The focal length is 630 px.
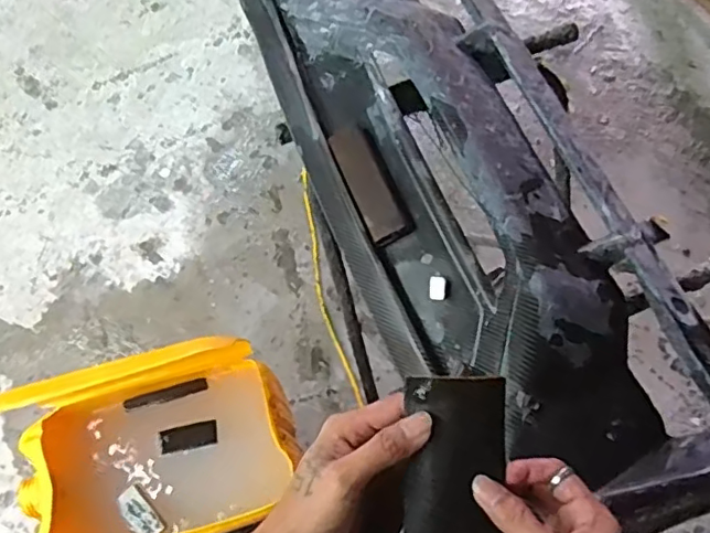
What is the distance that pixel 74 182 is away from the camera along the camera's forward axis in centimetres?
179.2

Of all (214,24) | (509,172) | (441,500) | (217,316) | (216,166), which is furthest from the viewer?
(214,24)

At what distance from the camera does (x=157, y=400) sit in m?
1.04

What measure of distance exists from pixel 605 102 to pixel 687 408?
0.91m

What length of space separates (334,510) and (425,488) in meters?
0.07

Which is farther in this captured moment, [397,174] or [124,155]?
[124,155]

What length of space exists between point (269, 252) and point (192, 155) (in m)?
0.39

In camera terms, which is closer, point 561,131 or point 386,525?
point 386,525

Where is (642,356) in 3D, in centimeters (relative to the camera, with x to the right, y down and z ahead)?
(70.3, 22.2, 151.8)

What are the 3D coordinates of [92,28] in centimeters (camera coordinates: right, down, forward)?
(-82.0, -74.2, 198.1)

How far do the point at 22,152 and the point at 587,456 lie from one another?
179.5 cm

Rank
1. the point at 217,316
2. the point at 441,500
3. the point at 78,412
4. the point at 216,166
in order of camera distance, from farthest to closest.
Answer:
the point at 216,166 → the point at 217,316 → the point at 78,412 → the point at 441,500

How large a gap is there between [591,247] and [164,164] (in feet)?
4.53

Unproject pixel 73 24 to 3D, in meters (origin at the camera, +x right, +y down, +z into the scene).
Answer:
(-0.889, -0.761, 2.005)

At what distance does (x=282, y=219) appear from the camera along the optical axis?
5.574ft

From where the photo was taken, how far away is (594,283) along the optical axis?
67.8cm

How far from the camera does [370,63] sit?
79.1 centimetres

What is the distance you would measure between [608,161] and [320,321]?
0.92 metres

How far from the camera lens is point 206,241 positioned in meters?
1.69

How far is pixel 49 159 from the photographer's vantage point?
183.3cm

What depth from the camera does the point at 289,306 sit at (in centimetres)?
159.4

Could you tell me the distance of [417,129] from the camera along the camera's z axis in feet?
3.05

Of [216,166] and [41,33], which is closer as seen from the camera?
[216,166]
